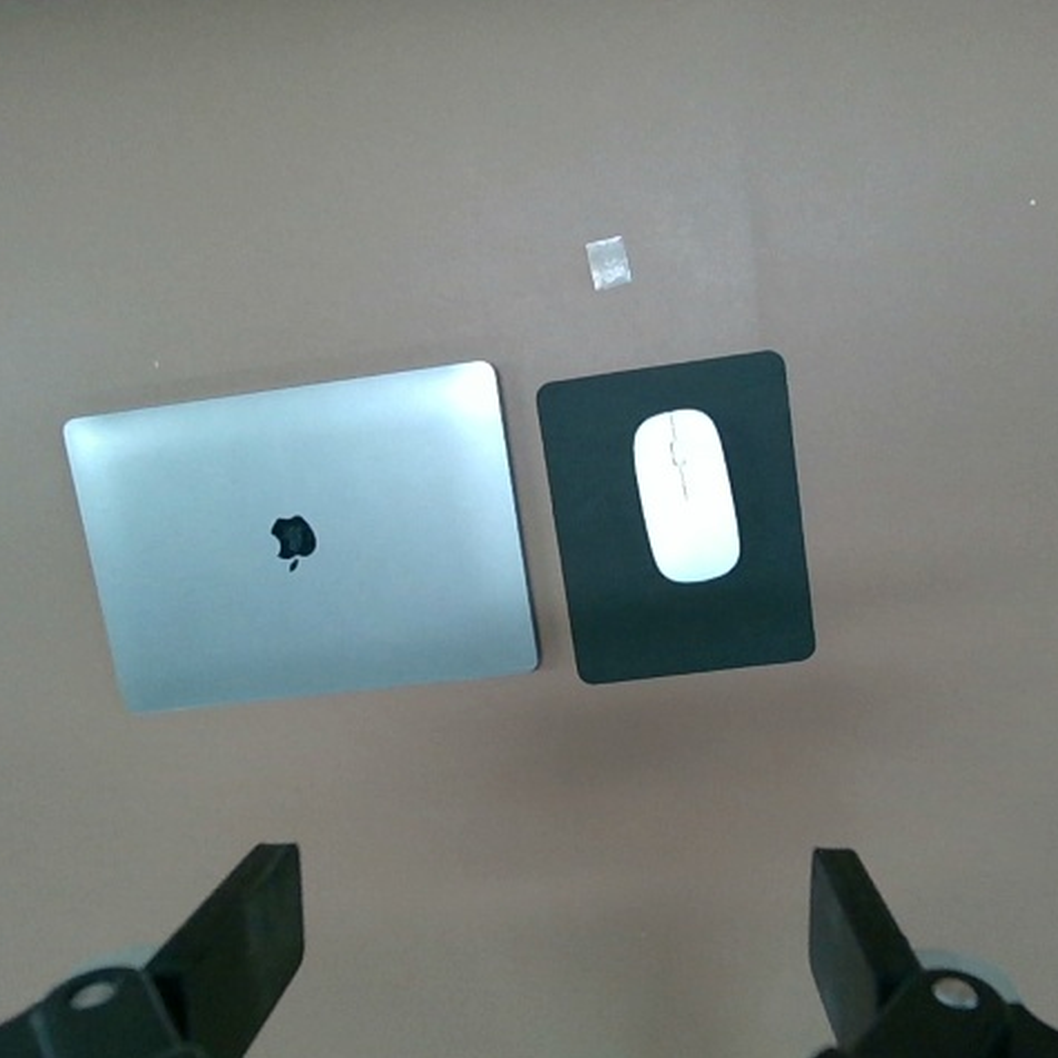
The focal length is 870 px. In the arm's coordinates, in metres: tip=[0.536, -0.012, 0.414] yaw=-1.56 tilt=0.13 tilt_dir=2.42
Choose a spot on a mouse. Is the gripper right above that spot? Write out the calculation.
Mouse: pixel (687, 495)
Spot straight below the gripper: (651, 519)
Gap right in the picture ~ 0.024 m
Gap up in the picture ~ 0.016 m
Picture right, in the arm's axes = (cos(yaw), sin(yaw)) = (cos(-1.56), sin(-1.56)) = (0.011, -1.000)
Picture up, in the arm's axes = (-sin(yaw), cos(yaw)) = (1.000, 0.011)
Move = gap right * picture right + gap up * picture up = 0.024 * (0.011, -1.000) + 0.016 * (1.000, 0.011) = (0.016, -0.024) m
Target = tip + move = (0.536, -0.012) + (0.016, -0.024) = (0.552, -0.036) m
Distance to move = sqrt(0.016**2 + (-0.024)**2) = 0.029 m
Lined up (within 0.02 m)? 0.029 >= 0.02, so no
